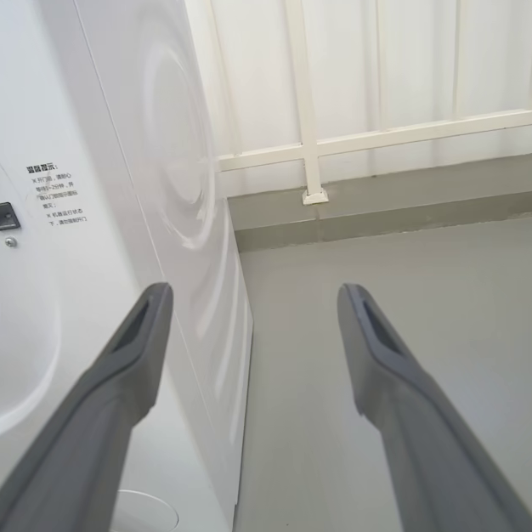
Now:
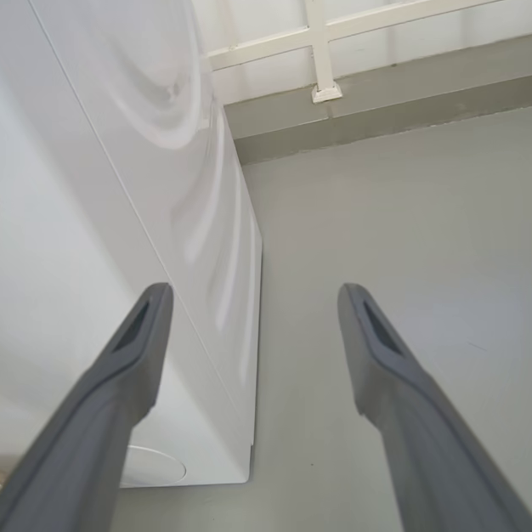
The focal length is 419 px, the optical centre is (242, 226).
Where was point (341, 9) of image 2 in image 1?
[330, 130]
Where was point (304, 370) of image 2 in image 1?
[283, 442]
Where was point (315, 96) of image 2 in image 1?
[305, 199]
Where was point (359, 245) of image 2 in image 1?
[337, 333]
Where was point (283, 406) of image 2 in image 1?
[263, 473]
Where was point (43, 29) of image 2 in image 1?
[131, 182]
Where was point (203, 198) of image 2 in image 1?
[211, 287]
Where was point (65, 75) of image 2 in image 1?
[139, 209]
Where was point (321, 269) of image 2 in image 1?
[303, 353]
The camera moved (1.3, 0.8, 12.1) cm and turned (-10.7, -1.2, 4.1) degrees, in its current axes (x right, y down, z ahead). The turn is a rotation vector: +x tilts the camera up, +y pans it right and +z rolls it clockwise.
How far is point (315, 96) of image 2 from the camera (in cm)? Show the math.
Match in image 1: (305, 199)
Lens distortion: small
With the camera's turn undone = (305, 199) rotated by (10.7, 1.2, -4.1) degrees = (311, 113)
Parallax in y = 113 − 96 = 17 px
Pixels from centre = 113 − 226 = -113 px
Depth = (focal length × move down − pixels from centre × move ahead) / parallax = (419 × 0.8 − (-113) × 12.1) / 17 = (335.2 − (-1367.3)) / 17 = 1702.5 / 17 = 100.1 cm
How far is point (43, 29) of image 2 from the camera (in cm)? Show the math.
Match in image 1: (131, 182)
Lens distortion: small
With the camera's turn undone = (131, 182) rotated by (10.7, 1.2, -4.1) degrees = (131, 109)
Parallax in x = 131 − 43 = 88 px
Pixels from centre = 131 − 242 = -111 px
Depth = (focal length × move right − pixels from centre × move ahead) / parallax = (419 × 1.3 − (-111) × 12.1) / 88 = (544.7 − (-1343.1)) / 88 = 1887.8 / 88 = 21.5 cm
